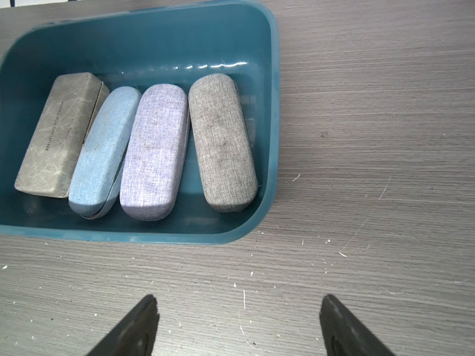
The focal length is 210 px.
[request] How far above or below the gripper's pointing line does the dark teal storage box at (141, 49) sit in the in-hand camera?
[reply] The dark teal storage box at (141, 49) is 11.6 centimeters up.
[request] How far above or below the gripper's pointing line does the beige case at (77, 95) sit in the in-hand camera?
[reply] The beige case at (77, 95) is 6.6 centimeters up.
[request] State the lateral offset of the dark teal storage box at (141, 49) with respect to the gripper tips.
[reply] I'd say 14.4 centimeters left.
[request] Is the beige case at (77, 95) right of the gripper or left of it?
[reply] Should be left.
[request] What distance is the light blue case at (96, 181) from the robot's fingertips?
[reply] It's 21.1 centimeters.
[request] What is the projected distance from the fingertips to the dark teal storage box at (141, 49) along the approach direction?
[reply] Still 26.2 centimeters.
